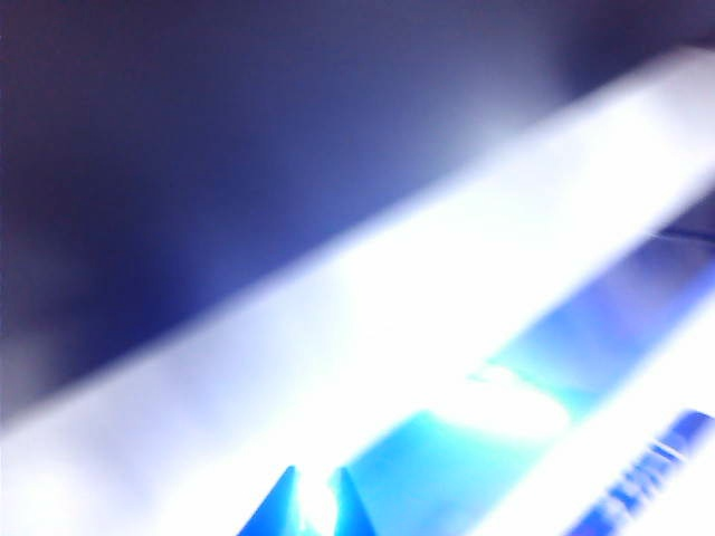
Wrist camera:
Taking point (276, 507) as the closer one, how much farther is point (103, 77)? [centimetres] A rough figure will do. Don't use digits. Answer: Four centimetres.
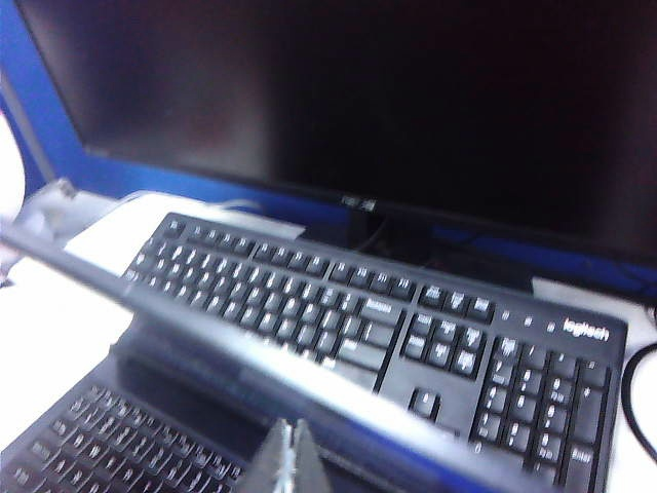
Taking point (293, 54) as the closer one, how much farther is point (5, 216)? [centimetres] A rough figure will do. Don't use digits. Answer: Twenty-eight centimetres.
